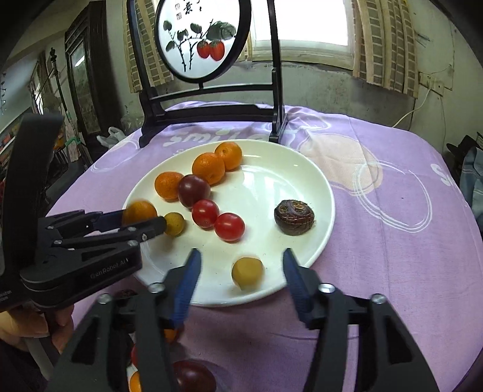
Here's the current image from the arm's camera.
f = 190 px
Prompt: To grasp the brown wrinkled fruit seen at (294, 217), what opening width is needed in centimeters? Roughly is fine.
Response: Measured across, the brown wrinkled fruit seen at (294, 217) comes to 4cm.

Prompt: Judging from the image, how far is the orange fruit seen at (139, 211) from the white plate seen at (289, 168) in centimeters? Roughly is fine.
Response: The distance separating the orange fruit seen at (139, 211) and the white plate seen at (289, 168) is roughly 20cm.

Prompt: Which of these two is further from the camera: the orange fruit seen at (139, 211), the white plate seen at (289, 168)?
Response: Out of the orange fruit seen at (139, 211) and the white plate seen at (289, 168), the one further from the camera is the white plate.

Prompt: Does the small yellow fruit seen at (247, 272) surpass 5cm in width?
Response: No.

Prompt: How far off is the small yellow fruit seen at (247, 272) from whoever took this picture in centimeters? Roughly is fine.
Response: The small yellow fruit seen at (247, 272) has a depth from the camera of 14cm.

